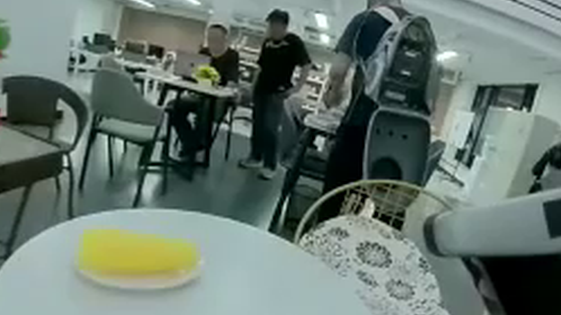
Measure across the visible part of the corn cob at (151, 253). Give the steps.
Actual size ~ 15.8 cm
Opposite edges: (77, 253), (197, 253)
Apparent size = 197 - 77 = 120 px
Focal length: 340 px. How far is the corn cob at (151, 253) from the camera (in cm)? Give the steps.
Distance from the camera = focal length * actual size / apparent size = 340 * 15.8 / 120 = 44.8 cm
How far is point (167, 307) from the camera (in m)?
0.383
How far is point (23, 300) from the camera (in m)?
0.316
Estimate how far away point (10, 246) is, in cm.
82.9
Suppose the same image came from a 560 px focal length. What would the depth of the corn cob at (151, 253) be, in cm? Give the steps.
Distance from the camera = focal length * actual size / apparent size = 560 * 15.8 / 120 = 73.7 cm
